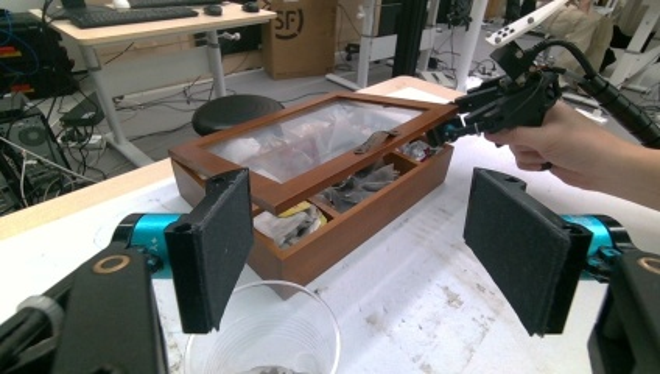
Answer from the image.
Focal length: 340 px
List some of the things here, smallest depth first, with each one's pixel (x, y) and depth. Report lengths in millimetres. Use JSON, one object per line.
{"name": "white desk", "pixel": [413, 298], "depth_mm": 286}
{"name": "brown wooden box", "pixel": [195, 161], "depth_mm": 327}
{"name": "black round stool", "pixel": [218, 114], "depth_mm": 1101}
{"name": "black keyboard", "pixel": [133, 16], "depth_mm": 1319}
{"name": "white desk", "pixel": [145, 74], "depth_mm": 1627}
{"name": "white desk", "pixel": [372, 47], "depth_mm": 2491}
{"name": "cardboard box", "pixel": [299, 42], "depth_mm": 2647}

